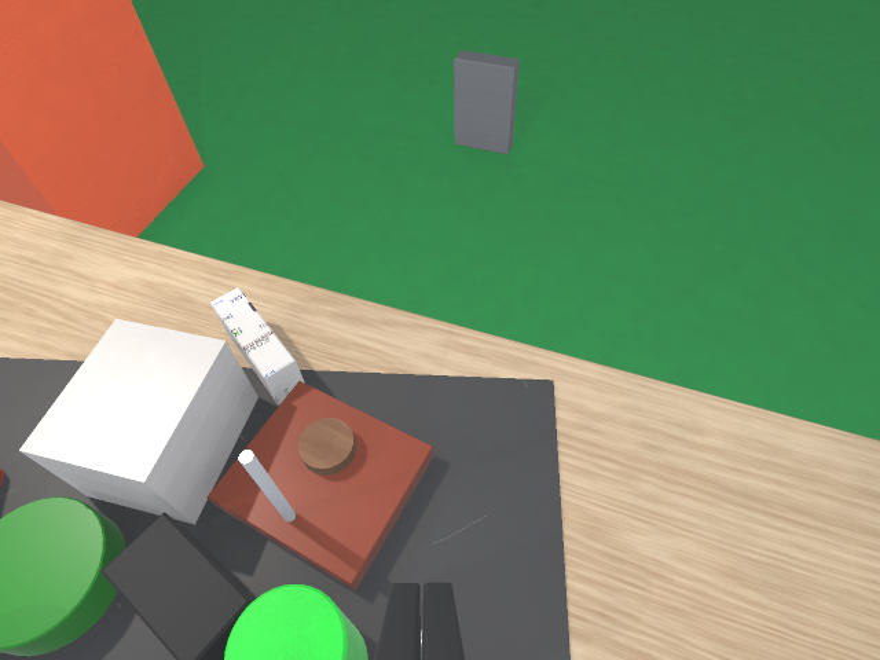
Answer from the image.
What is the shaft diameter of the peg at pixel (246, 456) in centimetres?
0.5 cm
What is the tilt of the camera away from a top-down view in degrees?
36 deg
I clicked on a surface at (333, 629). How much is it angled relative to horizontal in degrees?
1 deg
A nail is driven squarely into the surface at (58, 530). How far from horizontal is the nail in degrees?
90 deg
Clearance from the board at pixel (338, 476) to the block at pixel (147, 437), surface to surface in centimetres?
0.5 cm
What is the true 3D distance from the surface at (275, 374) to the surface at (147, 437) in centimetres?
6.6 cm
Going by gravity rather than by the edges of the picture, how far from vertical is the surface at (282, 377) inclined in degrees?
1 deg
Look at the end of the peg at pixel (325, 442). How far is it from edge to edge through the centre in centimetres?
2.6 cm
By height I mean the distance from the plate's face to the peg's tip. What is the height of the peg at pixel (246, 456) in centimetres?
6.5 cm
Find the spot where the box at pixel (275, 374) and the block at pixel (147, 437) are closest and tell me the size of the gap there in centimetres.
0.6 cm
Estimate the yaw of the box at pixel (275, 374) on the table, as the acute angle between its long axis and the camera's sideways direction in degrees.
52 deg
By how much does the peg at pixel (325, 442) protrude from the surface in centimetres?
0.8 cm
